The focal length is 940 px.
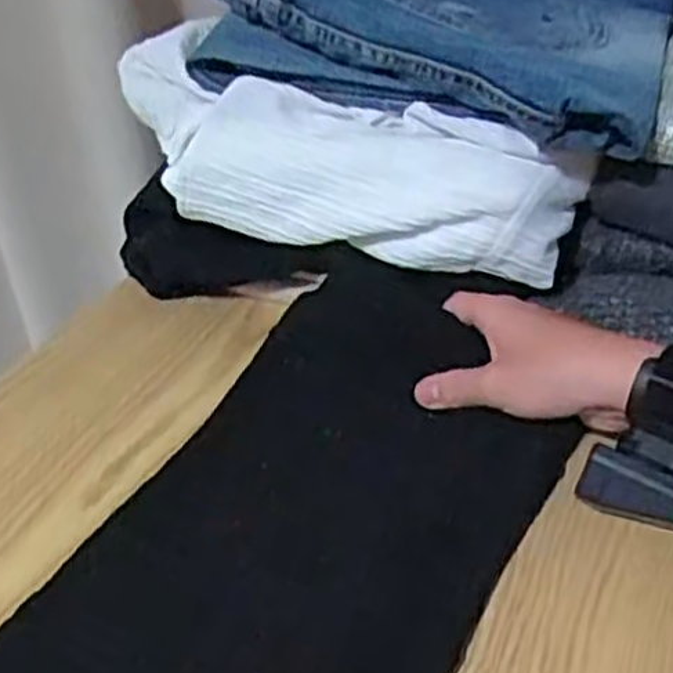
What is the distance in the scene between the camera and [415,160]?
570 millimetres

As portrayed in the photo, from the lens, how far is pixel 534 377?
20.37 inches

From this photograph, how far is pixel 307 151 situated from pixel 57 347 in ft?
0.726

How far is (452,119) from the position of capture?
0.571 metres

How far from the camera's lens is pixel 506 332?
21.20 inches

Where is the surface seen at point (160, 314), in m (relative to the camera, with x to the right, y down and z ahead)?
(-0.128, -0.016, 0.686)

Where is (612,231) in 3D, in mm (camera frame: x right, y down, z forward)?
(175, -67, 595)

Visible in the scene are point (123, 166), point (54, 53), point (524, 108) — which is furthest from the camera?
point (123, 166)

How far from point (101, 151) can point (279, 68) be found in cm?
36.8

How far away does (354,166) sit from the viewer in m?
0.568

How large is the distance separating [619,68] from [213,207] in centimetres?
26.8

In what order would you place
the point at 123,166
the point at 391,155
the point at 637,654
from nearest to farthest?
the point at 637,654 < the point at 391,155 < the point at 123,166

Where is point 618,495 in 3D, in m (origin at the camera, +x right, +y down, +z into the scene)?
(0.145, 0.082, 0.492)

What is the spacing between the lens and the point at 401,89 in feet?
1.882

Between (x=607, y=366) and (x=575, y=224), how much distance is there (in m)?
0.146

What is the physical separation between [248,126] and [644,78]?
0.245 meters

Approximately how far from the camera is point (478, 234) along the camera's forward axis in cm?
55.8

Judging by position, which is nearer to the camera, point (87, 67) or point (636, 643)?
point (636, 643)

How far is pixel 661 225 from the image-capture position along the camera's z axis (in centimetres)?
57.8

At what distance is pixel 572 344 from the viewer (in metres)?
0.508

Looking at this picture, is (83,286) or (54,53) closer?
(54,53)

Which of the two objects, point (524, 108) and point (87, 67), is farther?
point (87, 67)

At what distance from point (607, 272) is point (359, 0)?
235mm
